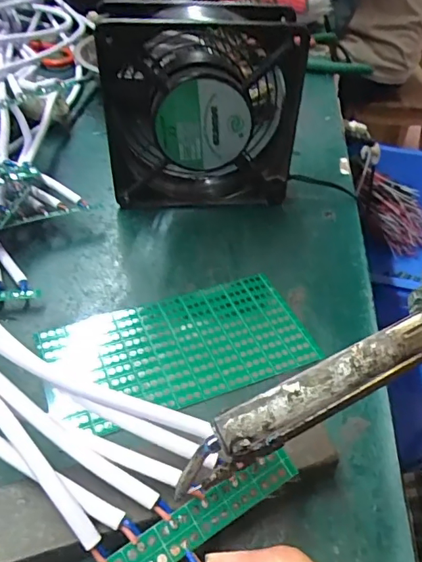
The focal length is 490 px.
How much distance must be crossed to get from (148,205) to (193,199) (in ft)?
0.109

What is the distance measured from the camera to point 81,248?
1.016 feet

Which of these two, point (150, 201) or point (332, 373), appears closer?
point (332, 373)

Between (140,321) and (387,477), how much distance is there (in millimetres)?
141

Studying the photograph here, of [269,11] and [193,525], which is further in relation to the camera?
[269,11]

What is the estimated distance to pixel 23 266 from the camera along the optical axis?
28.8cm

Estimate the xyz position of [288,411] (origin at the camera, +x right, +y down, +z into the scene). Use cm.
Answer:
(2.5, 4.2, 15.5)

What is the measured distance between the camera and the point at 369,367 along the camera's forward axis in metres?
0.158

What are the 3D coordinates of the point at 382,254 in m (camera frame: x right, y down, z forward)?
(0.397, -0.061, 1.114)

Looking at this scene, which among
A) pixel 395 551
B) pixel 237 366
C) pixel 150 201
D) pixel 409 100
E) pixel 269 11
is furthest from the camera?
pixel 409 100

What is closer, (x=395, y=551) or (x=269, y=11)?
(x=395, y=551)

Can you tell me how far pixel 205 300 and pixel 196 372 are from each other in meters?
0.050

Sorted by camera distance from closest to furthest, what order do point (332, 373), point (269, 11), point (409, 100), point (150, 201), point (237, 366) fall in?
1. point (332, 373)
2. point (237, 366)
3. point (269, 11)
4. point (150, 201)
5. point (409, 100)

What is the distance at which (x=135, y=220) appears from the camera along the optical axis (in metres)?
0.332

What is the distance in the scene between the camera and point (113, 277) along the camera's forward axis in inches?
11.31

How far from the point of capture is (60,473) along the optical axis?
0.172 m

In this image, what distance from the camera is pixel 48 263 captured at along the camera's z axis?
0.974ft

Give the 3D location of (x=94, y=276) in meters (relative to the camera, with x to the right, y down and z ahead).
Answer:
(-0.069, -0.002, 0.288)

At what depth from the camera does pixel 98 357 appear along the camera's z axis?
0.243 metres

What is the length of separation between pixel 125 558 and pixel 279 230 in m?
0.224

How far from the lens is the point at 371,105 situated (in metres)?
1.229

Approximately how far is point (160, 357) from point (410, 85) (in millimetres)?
1283

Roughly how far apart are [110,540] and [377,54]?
4.135ft
